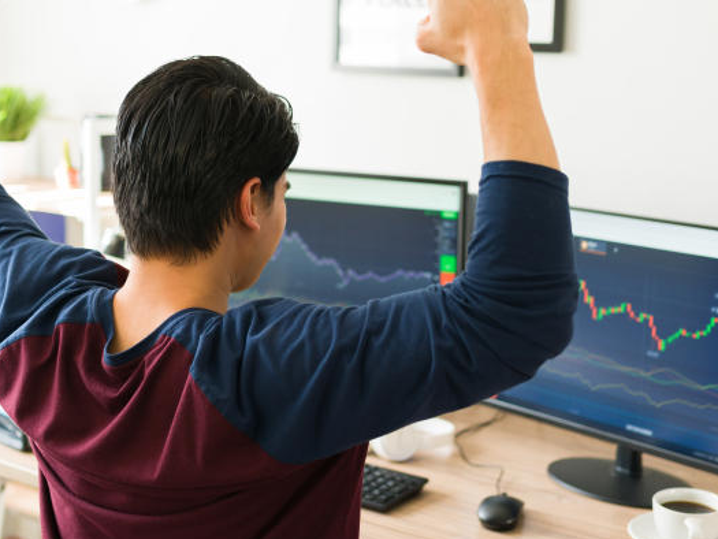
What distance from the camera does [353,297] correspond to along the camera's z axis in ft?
6.90

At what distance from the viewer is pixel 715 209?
80.6 inches

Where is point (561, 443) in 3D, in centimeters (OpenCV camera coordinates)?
(36, 31, 205)

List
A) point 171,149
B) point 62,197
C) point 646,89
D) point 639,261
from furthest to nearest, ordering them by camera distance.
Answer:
point 62,197
point 646,89
point 639,261
point 171,149

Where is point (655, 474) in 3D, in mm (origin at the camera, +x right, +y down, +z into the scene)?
(485, 334, 1877)

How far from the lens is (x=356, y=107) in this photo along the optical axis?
2480mm

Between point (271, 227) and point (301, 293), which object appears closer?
point (271, 227)

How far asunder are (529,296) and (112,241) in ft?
4.36

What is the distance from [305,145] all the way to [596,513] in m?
1.17

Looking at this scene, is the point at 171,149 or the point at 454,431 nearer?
the point at 171,149

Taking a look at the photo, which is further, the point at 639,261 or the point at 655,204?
the point at 655,204

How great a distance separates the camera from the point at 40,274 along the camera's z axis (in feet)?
3.95

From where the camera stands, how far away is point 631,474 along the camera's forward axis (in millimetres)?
1862

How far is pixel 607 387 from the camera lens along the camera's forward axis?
6.01 ft

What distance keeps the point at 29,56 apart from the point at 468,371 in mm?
2406

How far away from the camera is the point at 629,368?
1.80 m

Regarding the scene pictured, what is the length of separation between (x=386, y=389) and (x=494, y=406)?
3.63ft

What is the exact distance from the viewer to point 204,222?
3.59ft

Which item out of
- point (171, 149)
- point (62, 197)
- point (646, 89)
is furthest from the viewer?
point (62, 197)

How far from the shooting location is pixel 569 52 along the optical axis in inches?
85.6

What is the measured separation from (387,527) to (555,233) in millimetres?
855

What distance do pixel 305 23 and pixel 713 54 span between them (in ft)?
3.02

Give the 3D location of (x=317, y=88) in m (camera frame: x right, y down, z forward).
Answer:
(-0.09, -0.40, 2.53)
